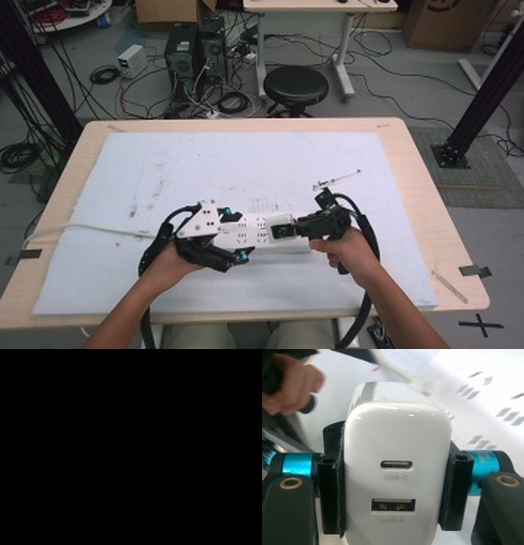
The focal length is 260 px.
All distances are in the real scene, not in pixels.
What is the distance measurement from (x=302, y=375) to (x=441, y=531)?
0.581 feet

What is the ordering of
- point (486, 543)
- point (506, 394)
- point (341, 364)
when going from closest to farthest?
point (486, 543), point (506, 394), point (341, 364)

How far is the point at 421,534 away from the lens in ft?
0.30

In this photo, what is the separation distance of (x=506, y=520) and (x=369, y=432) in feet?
0.14

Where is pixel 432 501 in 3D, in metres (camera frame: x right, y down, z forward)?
(0.013, 0.019, 0.089)

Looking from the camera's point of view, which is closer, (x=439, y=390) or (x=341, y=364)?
(x=439, y=390)

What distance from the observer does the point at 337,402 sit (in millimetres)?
377

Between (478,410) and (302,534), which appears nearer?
(302,534)

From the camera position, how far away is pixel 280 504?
6.3 centimetres

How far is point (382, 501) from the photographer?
0.286 ft

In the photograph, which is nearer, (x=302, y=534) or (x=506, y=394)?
(x=302, y=534)

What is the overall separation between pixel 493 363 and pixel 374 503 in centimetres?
16.2

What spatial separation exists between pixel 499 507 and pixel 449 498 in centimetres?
2.3

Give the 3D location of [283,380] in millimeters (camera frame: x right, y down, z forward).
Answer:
(-97, -59, 217)

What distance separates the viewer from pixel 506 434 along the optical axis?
17.0 cm

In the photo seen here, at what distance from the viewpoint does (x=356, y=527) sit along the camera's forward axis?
0.09m

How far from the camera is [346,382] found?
388 millimetres

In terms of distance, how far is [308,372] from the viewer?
230 millimetres

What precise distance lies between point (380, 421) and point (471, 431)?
12.3 centimetres

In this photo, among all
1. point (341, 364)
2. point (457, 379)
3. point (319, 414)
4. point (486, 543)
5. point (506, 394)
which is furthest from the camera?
point (341, 364)

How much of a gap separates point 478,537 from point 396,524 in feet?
0.09

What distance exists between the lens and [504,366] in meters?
0.20

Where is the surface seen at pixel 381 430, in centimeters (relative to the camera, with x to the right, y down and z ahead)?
(-0.4, -0.5, 7.8)
